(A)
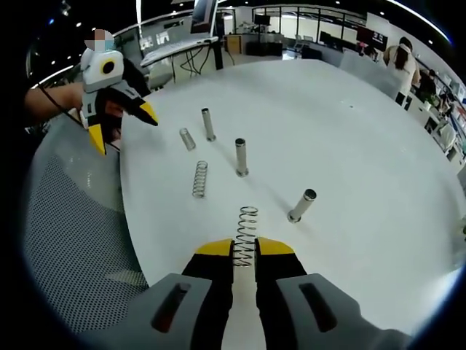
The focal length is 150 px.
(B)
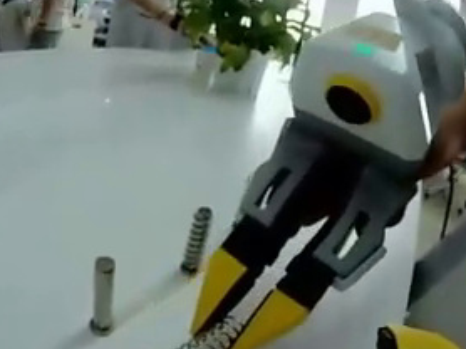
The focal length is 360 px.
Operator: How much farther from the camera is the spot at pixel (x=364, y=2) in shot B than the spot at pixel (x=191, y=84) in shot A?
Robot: 399.6cm
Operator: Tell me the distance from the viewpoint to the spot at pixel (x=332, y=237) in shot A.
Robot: 15.2cm
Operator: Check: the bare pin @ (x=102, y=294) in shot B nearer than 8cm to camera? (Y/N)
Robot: N
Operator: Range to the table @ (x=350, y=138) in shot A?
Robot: 26.0cm
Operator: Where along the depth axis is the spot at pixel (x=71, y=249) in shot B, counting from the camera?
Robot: 26.4cm
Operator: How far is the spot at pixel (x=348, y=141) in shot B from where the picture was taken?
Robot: 17.7cm
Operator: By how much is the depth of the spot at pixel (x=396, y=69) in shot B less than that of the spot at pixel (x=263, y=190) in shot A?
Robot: 6.9cm
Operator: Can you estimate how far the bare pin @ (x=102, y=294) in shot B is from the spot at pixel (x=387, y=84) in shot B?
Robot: 18.3cm
